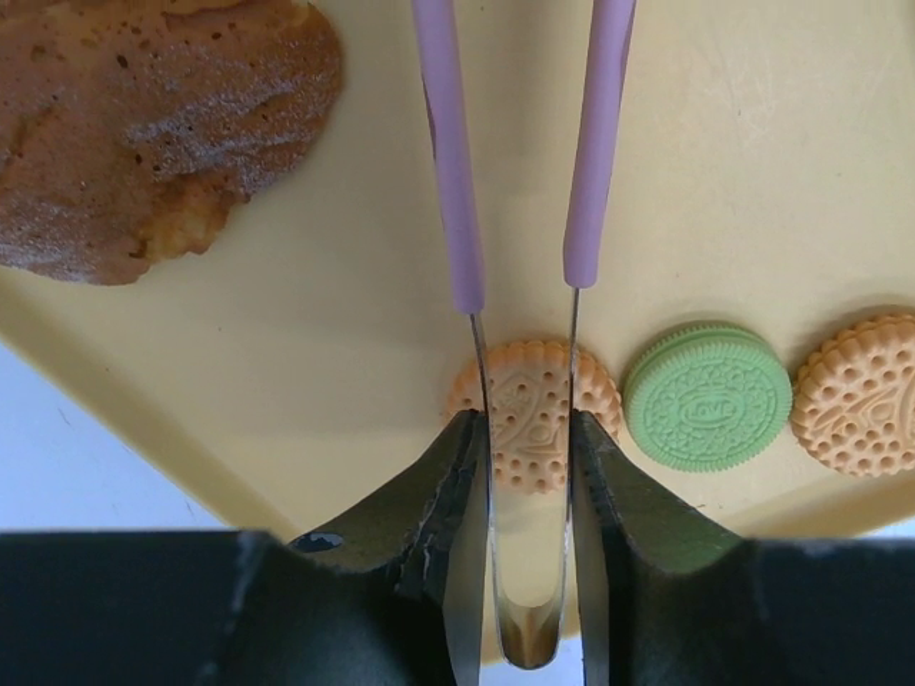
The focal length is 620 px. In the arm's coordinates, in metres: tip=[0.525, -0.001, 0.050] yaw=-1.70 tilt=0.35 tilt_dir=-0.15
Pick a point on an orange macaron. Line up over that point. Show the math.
Orange macaron: pixel (528, 400)
Where the gripper would land: (533, 393)
Error right in the image ≈ -0.001 m
Error up in the image ≈ -0.002 m
Image right, in the arm's axes = (cos(yaw), sin(yaw)) = (cos(-1.70), sin(-1.70)) = (-0.129, -0.992)
Image up, in the arm's axes = (-sin(yaw), cos(yaw)) = (0.992, -0.129)
Move = error right · image right + error up · image up = -0.001 · (-0.129, -0.992) + (-0.002) · (0.992, -0.129) = (-0.002, 0.001) m
Target = tip + move = (0.525, -0.001) + (-0.002, 0.001) = (0.523, 0.000) m
Length of the move = √((-0.002)² + 0.001²) = 0.002 m
Already lined up (within 0.02 m)? 0.002 < 0.02, so yes
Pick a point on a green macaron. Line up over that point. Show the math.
Green macaron: pixel (708, 396)
Where the gripper would land: (533, 393)
Error right in the image ≈ 0.047 m
Error up in the image ≈ -0.002 m
Image right, in the arm's axes = (cos(yaw), sin(yaw)) = (cos(-1.70), sin(-1.70)) = (-0.129, -0.992)
Image up, in the arm's axes = (-sin(yaw), cos(yaw)) = (0.992, -0.129)
Move = error right · image right + error up · image up = 0.047 · (-0.129, -0.992) + (-0.002) · (0.992, -0.129) = (-0.008, -0.046) m
Target = tip + move = (0.525, -0.001) + (-0.008, -0.046) = (0.517, -0.047) m
Length of the move = √((-0.008)² + (-0.046)²) = 0.047 m
Already lined up (within 0.02 m)? 0.047 ≥ 0.02, so no
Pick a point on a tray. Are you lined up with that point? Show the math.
Tray: pixel (811, 172)
Where the gripper would land: (533, 393)
Error right in the image ≈ 0.063 m
Error up in the image ≈ 0.056 m
Image right, in the arm's axes = (cos(yaw), sin(yaw)) = (cos(-1.70), sin(-1.70)) = (-0.129, -0.992)
Image up, in the arm's axes = (-sin(yaw), cos(yaw)) = (0.992, -0.129)
Move = error right · image right + error up · image up = 0.063 · (-0.129, -0.992) + 0.056 · (0.992, -0.129) = (0.047, -0.070) m
Target = tip + move = (0.525, -0.001) + (0.047, -0.070) = (0.572, -0.071) m
Length of the move = √(0.047² + (-0.070)²) = 0.084 m
Lined up (within 0.02 m)? 0.084 ≥ 0.02, so no
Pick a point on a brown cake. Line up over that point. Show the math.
Brown cake: pixel (110, 129)
Where the gripper would land: (533, 393)
Error right in the image ≈ -0.080 m
Error up in the image ≈ 0.068 m
Image right, in the arm's axes = (cos(yaw), sin(yaw)) = (cos(-1.70), sin(-1.70)) = (-0.129, -0.992)
Image up, in the arm's axes = (-sin(yaw), cos(yaw)) = (0.992, -0.129)
Move = error right · image right + error up · image up = -0.080 · (-0.129, -0.992) + 0.068 · (0.992, -0.129) = (0.078, 0.071) m
Target = tip + move = (0.525, -0.001) + (0.078, 0.071) = (0.603, 0.070) m
Length of the move = √(0.078² + 0.071²) = 0.105 m
Already lined up (within 0.02 m)? 0.105 ≥ 0.02, so no
